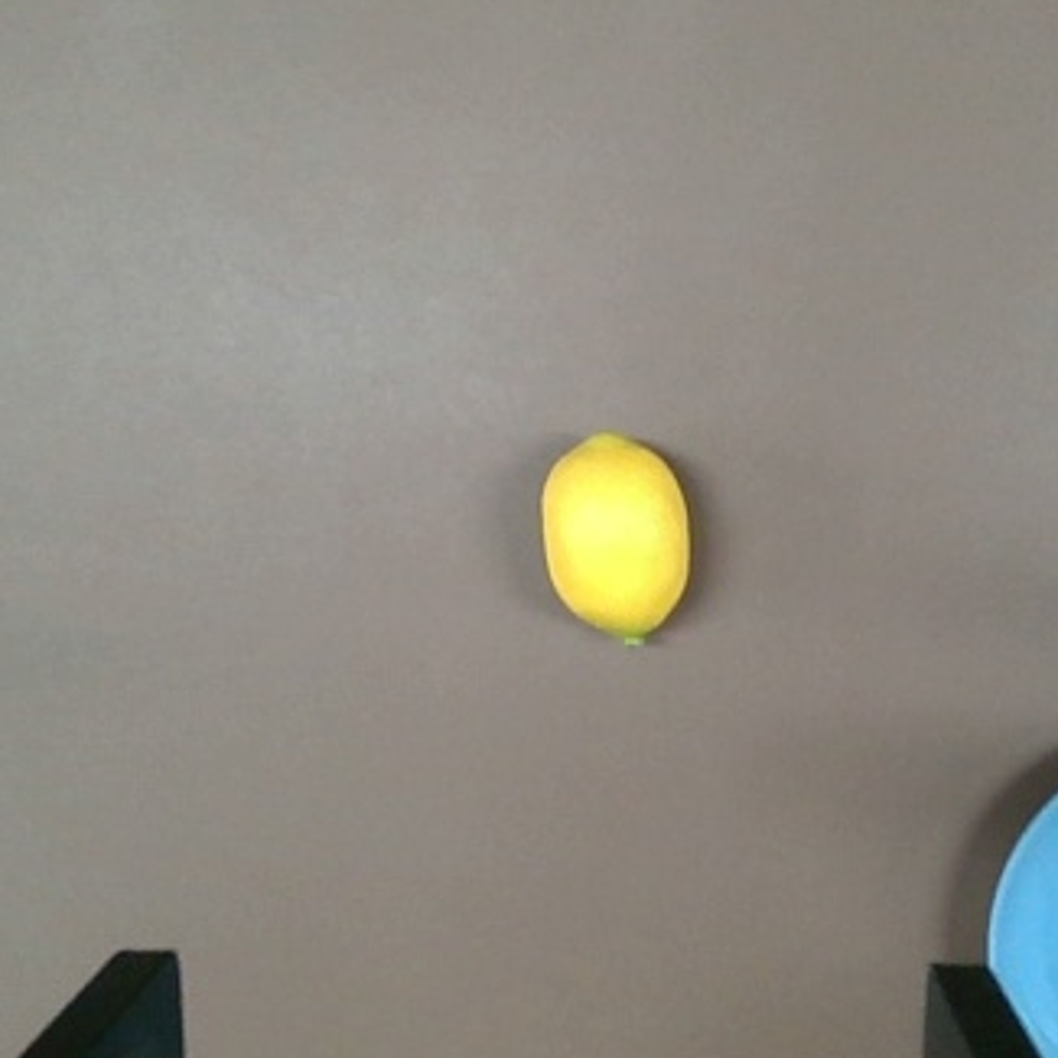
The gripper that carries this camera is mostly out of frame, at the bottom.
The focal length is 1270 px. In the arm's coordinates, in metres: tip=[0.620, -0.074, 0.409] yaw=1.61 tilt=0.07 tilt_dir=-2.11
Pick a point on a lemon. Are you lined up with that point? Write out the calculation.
Lemon: at (613, 509)
Spot straight below the gripper: (668, 637)
Error right in the image ≈ -0.020 m
Error up in the image ≈ 0.061 m
Image right, in the arm's axes = (cos(yaw), sin(yaw)) = (cos(1.61), sin(1.61)) = (-0.039, 0.999)
Image up, in the arm's axes = (-sin(yaw), cos(yaw)) = (-0.999, -0.039)
Move = error right × image right + error up × image up = -0.020 × (-0.039, 0.999) + 0.061 × (-0.999, -0.039) = (-0.060, -0.022) m
Target = tip + move = (0.620, -0.074) + (-0.060, -0.022) = (0.560, -0.096) m
Length of the move = √((-0.060)² + (-0.022)²) = 0.064 m
Lined up (within 0.02 m)? 0.064 ≥ 0.02, so no
